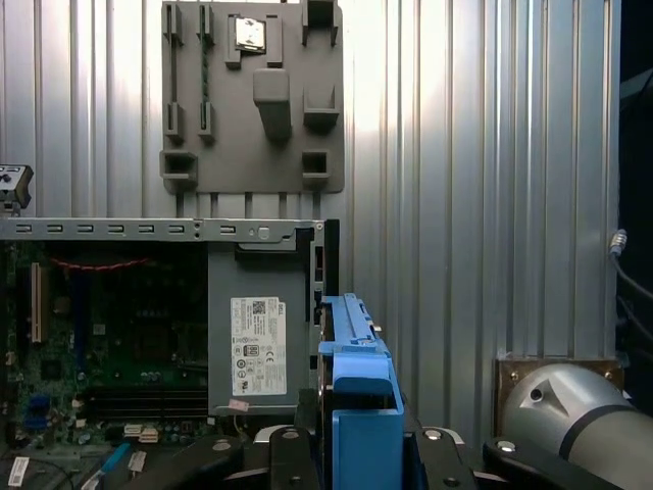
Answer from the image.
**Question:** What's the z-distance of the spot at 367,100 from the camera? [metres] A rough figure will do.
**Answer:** 0.48

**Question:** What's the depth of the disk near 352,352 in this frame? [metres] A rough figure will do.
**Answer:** 0.13

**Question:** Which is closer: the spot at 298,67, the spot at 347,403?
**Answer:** spot at 347,403

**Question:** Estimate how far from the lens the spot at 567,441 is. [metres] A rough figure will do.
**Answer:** 0.39

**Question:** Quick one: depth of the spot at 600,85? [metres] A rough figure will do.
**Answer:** 0.49

